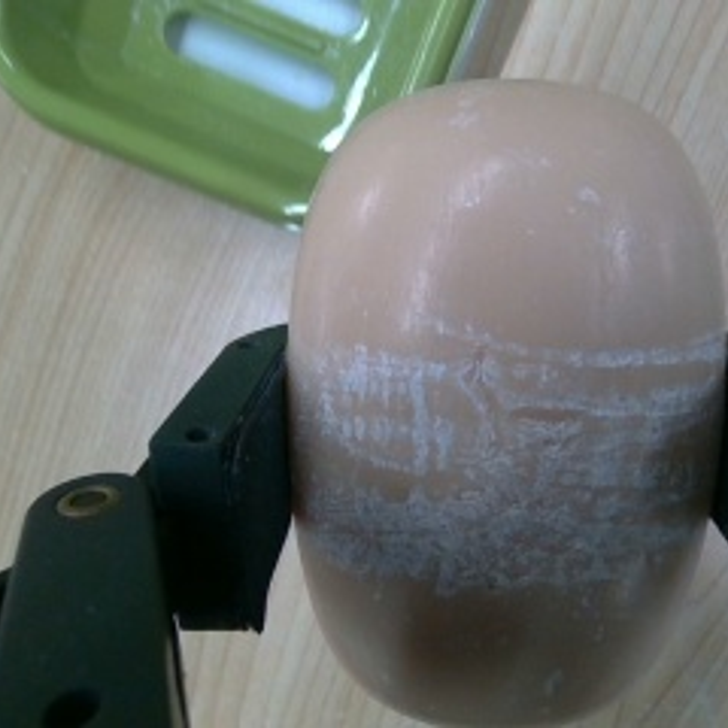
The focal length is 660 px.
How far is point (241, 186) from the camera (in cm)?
12.8
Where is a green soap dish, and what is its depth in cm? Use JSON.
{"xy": [219, 89], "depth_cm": 15.0}
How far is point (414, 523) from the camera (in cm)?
7.0
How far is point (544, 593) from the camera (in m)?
0.072
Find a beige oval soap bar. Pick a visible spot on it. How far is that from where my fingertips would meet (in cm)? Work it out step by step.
Where the fingertips would meet: at (486, 376), depth: about 11.2 cm
Beige oval soap bar: at (511, 338), depth: about 6.5 cm
Forward = object depth - fingertip depth = 6.5 - 11.2 = -4.7 cm
Right of the fingertips: about -0.2 cm
Down from the fingertips: about -0.5 cm
Distance = sqrt(forward^2 + right^2 + down^2) = sqrt((-4.7)^2 + (-0.2)^2 + (-0.5)^2) = 4.7 cm
